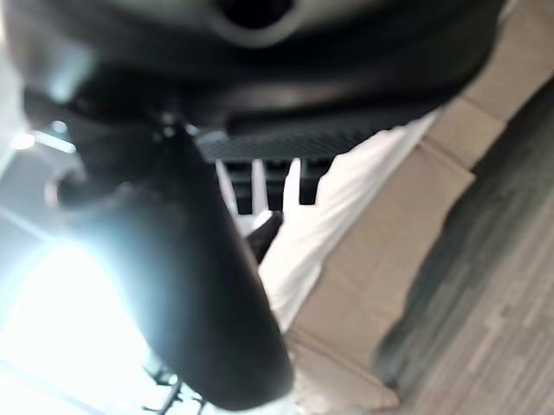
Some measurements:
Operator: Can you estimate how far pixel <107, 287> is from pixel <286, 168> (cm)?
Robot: 8.4 cm.
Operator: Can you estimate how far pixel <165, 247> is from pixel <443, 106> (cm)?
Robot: 7.6 cm.
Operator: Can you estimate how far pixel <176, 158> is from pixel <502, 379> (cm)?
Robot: 108.1 cm.
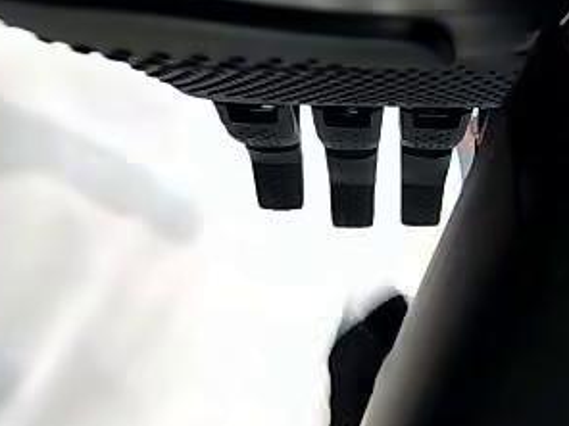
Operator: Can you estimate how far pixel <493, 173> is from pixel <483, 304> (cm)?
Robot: 1.5 cm.
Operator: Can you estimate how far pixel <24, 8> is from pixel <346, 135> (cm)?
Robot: 9.8 cm.
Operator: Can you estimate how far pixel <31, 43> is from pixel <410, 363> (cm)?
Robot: 16.6 cm.
